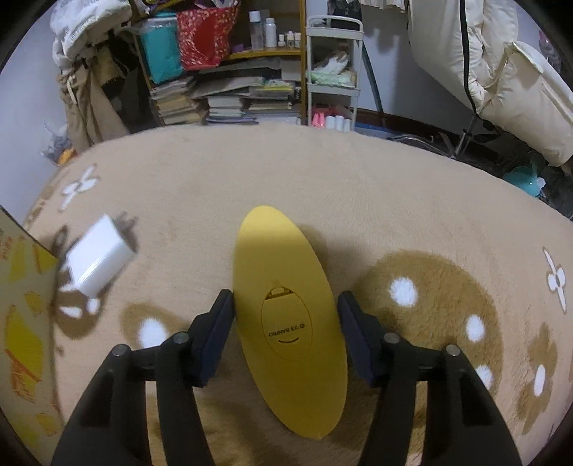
The distance from the camera to the point at x=234, y=350 is 124 millimeters.
Looking at the point at x=271, y=262 and the point at x=451, y=242, the one further back is the point at x=451, y=242.
The Euclidean distance from the point at x=400, y=359 to the point at x=309, y=371 measures 54 millimeters.
When the point at x=400, y=359 and the point at x=280, y=303 are compared by camera distance, the farther is the point at x=280, y=303.
Comparing the point at x=309, y=371 with the point at x=283, y=88, the nearer to the camera is the point at x=309, y=371.
Taking depth into account, the point at x=271, y=262 and the point at x=280, y=303 are 23 millimeters apart.
The estimated distance from the point at x=234, y=350 to the point at x=451, y=242 is 194 millimeters.
